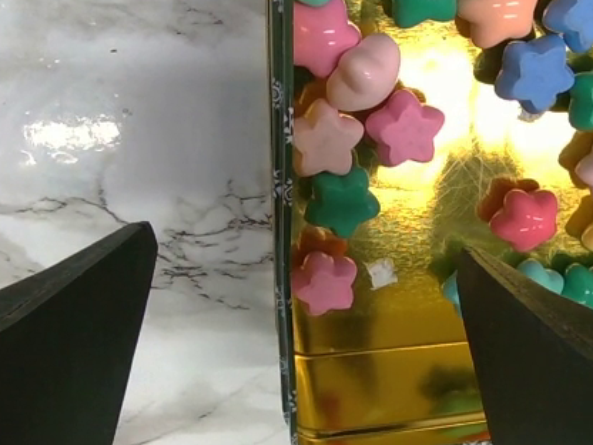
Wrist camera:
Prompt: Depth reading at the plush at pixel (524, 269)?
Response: The camera can't see the plush from here.

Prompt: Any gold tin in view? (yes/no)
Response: yes

